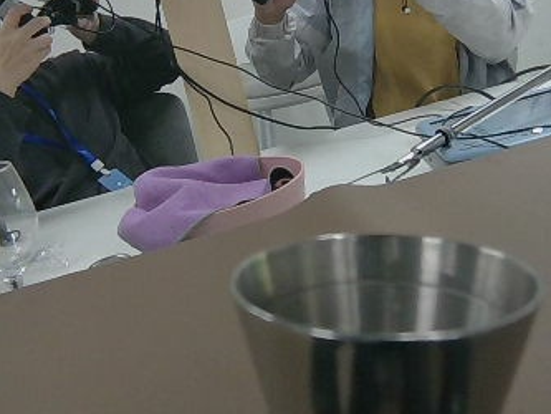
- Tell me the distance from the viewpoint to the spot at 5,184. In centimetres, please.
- 73.5 cm
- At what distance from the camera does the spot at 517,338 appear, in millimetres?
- 121 mm
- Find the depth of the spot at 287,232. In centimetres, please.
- 64.9 cm
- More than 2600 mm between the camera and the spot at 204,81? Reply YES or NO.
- NO
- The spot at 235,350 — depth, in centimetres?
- 47.9 cm
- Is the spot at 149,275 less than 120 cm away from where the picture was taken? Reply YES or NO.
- YES
